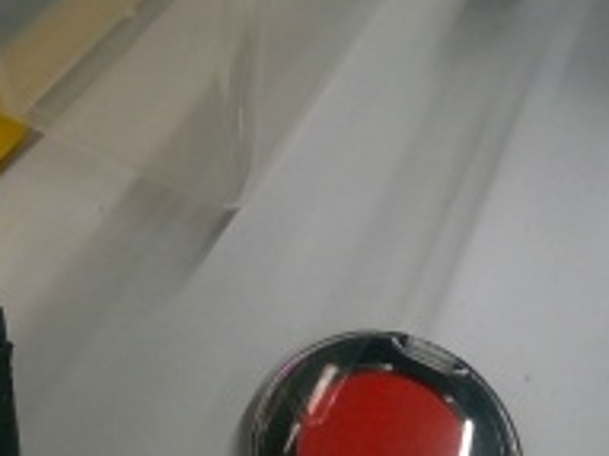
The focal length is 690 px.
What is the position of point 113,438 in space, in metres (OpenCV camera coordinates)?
(-0.045, 0.050, 0.159)

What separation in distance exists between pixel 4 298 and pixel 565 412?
14.9 centimetres

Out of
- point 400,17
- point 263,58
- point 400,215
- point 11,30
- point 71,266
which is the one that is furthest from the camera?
point 400,17

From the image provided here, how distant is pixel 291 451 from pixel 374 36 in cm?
17.0

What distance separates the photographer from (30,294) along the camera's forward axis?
0.181 meters

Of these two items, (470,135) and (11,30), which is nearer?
(11,30)

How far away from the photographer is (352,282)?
19.5 cm

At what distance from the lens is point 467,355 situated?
18.3 cm

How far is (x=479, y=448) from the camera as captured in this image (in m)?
0.158

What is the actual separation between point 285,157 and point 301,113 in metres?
0.021

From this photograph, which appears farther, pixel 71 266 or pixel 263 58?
pixel 71 266

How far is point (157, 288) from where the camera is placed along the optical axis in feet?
0.614

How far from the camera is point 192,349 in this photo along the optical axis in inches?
6.94

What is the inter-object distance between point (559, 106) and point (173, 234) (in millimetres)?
144

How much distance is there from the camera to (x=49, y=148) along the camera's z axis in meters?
0.216

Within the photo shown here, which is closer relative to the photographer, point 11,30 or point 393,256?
point 11,30

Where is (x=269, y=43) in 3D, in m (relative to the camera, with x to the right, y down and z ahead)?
(-0.008, -0.039, 0.149)

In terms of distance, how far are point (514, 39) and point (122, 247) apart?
0.171 meters

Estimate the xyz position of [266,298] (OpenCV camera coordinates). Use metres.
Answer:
(-0.011, 0.019, 0.188)

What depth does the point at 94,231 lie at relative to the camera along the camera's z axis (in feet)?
0.648

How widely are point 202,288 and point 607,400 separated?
111 mm

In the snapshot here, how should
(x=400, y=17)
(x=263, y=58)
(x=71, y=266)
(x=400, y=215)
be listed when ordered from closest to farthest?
1. (x=263, y=58)
2. (x=71, y=266)
3. (x=400, y=215)
4. (x=400, y=17)

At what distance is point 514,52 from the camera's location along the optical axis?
268 millimetres
